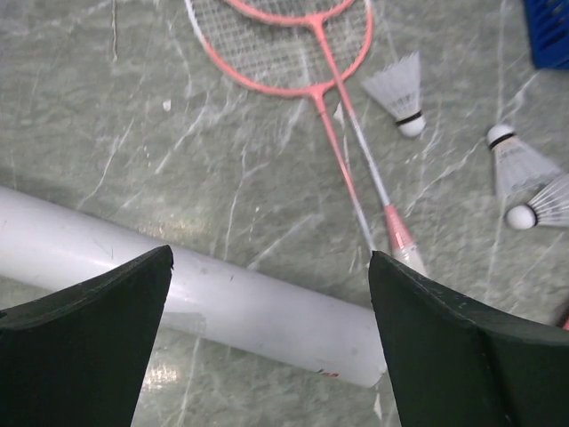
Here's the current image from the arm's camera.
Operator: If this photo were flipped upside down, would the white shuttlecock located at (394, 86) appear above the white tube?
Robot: no
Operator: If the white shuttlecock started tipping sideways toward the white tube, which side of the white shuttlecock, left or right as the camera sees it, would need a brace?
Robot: left
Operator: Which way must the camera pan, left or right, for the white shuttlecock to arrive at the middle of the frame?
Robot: right
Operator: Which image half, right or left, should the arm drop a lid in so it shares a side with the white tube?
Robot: left
